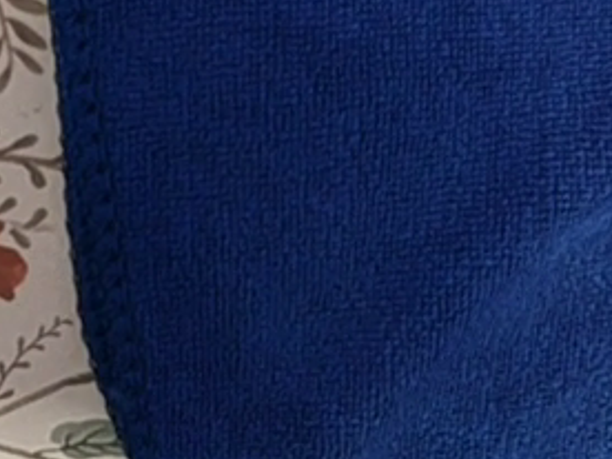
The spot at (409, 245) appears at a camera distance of 11.1 centimetres.
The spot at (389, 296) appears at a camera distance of 11.2 centimetres.
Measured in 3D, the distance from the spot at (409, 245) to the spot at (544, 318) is 2.6 centimetres.
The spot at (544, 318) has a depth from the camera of 11.6 centimetres.
